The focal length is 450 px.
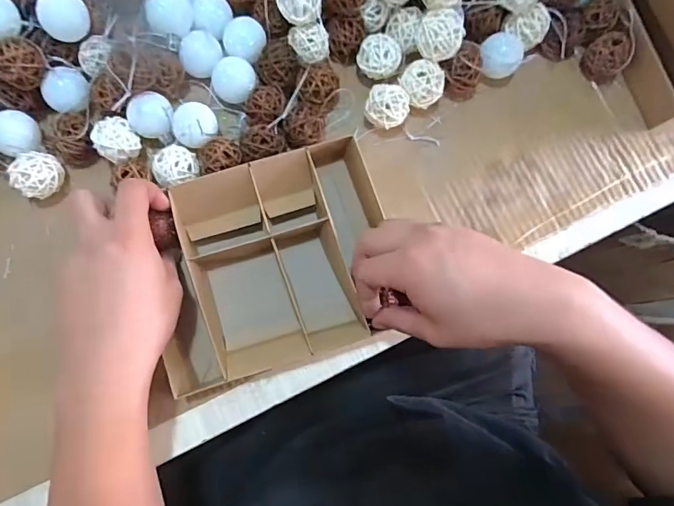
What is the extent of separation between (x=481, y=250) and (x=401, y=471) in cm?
20.4

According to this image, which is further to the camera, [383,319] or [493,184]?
[493,184]

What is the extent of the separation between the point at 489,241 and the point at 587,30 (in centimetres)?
27.4

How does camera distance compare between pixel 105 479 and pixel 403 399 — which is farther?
pixel 403 399

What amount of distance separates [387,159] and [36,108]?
318 mm

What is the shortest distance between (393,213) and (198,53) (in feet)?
0.75

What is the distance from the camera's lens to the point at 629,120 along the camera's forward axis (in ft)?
1.51

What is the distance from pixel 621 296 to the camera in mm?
754

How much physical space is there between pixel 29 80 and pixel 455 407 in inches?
19.42

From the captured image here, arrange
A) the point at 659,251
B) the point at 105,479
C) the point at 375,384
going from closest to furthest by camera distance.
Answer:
the point at 105,479
the point at 375,384
the point at 659,251

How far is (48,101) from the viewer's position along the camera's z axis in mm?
367

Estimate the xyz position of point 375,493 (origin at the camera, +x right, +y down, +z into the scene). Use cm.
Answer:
(2.9, 19.0, 35.7)

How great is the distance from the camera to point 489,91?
0.45 metres

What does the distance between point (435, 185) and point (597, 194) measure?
0.15 m

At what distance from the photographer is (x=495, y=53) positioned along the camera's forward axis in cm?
42.4

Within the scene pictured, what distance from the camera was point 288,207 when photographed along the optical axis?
389 millimetres

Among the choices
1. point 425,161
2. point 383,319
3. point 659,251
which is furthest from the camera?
point 659,251

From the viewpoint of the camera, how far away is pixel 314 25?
39.0cm

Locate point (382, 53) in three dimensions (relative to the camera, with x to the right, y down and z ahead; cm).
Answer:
(3.9, -17.7, 40.2)

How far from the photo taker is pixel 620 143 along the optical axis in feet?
1.50

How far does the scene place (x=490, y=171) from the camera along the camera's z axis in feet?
1.44

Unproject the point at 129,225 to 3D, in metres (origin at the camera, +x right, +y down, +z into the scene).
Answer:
(-0.147, -0.019, 0.304)

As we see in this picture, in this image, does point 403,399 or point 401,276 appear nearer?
point 401,276
